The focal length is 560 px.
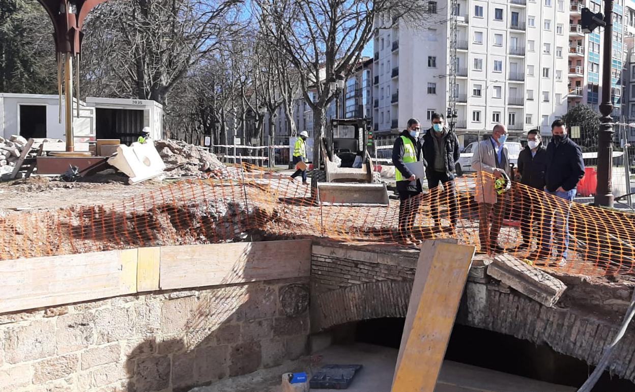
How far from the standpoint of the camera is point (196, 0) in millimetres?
21562

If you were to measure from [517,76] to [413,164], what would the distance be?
48277 mm

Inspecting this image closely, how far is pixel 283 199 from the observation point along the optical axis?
871 cm

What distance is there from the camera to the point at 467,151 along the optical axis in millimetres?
28797

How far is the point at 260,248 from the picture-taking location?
623 cm

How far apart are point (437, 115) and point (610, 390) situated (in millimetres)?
3305

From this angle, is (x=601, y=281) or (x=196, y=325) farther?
(x=196, y=325)

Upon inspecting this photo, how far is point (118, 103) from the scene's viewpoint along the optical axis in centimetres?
2028

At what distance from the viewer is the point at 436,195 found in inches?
255

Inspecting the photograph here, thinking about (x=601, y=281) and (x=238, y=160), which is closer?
(x=601, y=281)

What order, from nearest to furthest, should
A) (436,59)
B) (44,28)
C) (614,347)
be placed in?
(614,347) → (44,28) → (436,59)

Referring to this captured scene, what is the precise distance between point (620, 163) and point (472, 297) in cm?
1356

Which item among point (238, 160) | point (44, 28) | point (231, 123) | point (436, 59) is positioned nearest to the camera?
point (44, 28)

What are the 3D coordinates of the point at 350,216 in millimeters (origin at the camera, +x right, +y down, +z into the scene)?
(485, 297, 8234)

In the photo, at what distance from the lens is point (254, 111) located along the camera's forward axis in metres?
37.1

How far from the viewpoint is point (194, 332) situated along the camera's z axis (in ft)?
19.8

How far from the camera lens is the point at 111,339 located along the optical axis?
5.57 m

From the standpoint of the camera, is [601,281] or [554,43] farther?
[554,43]

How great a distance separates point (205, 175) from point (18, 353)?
8.39m

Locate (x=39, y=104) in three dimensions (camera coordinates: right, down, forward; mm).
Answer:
(-10309, -3405, 20656)

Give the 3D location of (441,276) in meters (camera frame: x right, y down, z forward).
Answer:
(1.08, 0.70, 4.85)

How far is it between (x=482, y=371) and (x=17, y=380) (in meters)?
4.63

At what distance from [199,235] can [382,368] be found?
272 centimetres
